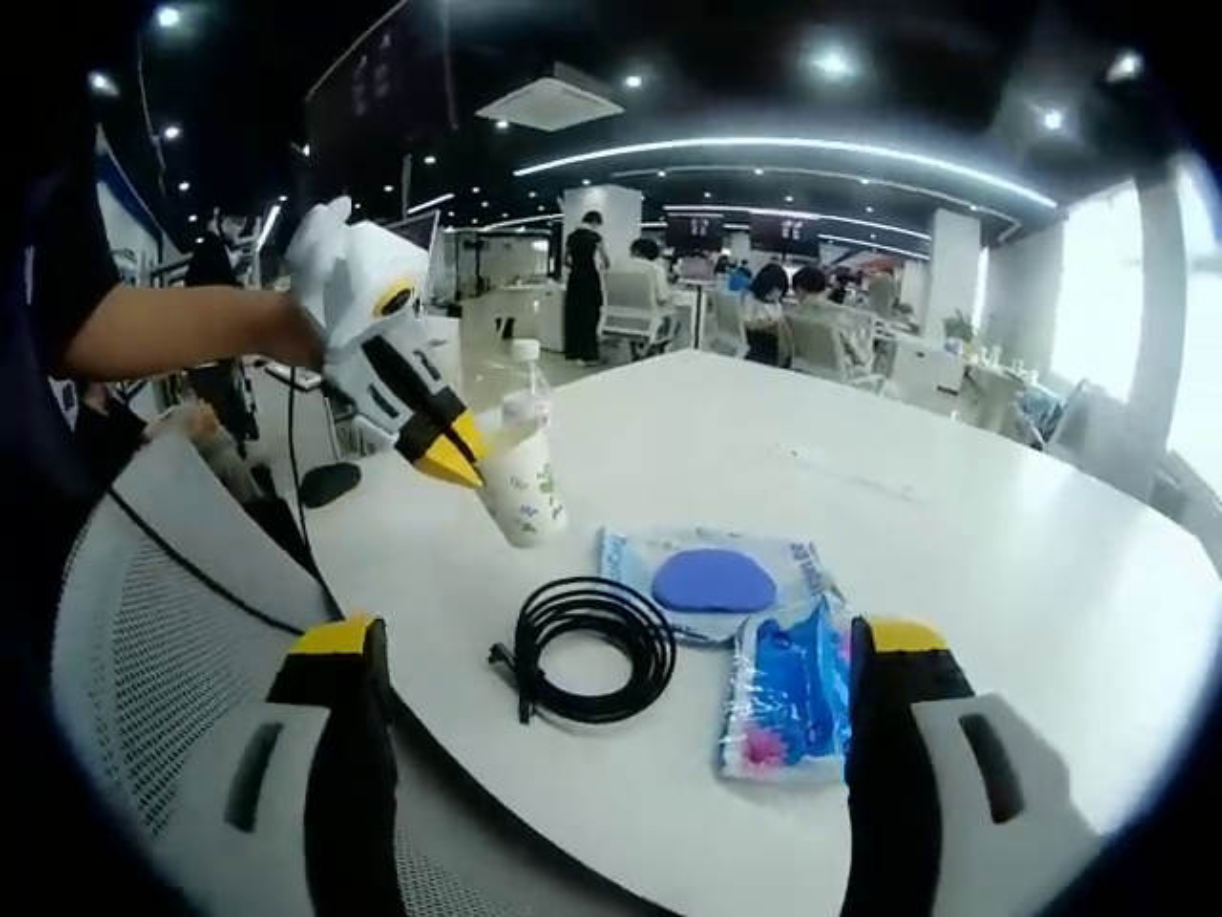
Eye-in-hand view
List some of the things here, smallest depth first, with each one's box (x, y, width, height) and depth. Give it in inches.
clear blue plastic package: [716, 590, 136, 193]; 8.1 in
white paper cup: [479, 430, 88, 118]; 10.9 in
coiled black cable: [489, 577, 187, 147]; 11.5 in
blue oval sponge: [653, 548, 124, 65]; 13.3 in
clear blue plastic package: [598, 527, 236, 119]; 14.4 in
clear plastic bottle: [502, 338, 52, 90]; 17.6 in
white office chair: [792, 302, 86, 71]; 73.5 in
white office chair: [785, 315, 118, 86]; 78.0 in
gray mesh chair: [787, 315, 63, 67]; 78.4 in
white office chair: [705, 290, 43, 69]; 106.4 in
white office chair: [600, 271, 78, 88]; 117.9 in

